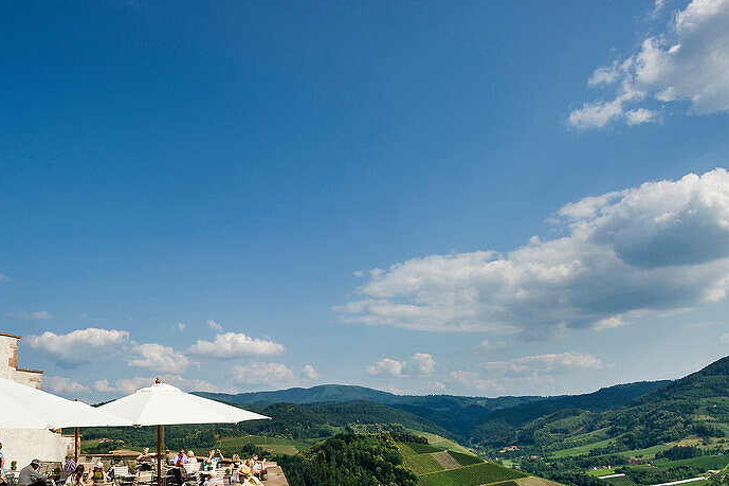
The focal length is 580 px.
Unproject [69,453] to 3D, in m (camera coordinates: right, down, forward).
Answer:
(-13.69, 9.76, 24.39)

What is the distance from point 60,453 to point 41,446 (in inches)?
43.6

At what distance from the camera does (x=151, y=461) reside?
65.9ft

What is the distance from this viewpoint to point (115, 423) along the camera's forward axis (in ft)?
26.6

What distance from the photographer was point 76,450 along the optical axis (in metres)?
23.9

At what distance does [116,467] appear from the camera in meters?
18.1

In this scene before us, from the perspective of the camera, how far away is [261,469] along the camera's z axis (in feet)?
50.8

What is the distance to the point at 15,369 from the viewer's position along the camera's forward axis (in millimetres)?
22798

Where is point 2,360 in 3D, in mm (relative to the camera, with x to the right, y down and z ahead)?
(-15467, 5002, 22410)

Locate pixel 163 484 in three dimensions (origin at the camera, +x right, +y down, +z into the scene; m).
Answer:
(-5.88, 7.05, 15.67)

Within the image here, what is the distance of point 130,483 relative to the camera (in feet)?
51.2

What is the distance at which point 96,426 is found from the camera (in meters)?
7.78

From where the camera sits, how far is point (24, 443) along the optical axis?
2210 cm
